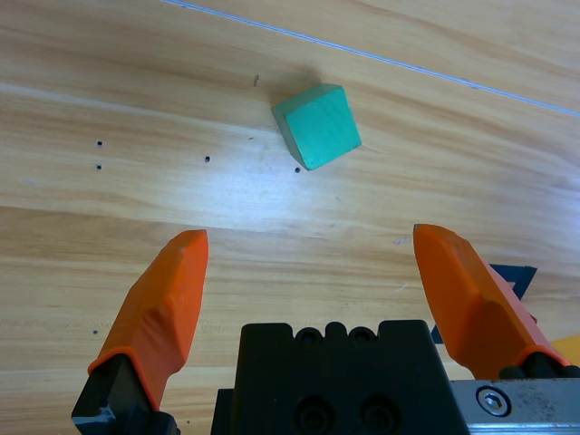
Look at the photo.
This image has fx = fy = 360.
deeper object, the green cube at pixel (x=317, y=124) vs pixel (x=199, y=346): Pixel (x=199, y=346)
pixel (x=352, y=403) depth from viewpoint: 6.3 cm
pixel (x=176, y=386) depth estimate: 32.5 cm
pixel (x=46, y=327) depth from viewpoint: 27.2 cm
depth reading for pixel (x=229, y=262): 28.9 cm
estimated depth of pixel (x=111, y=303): 27.7 cm
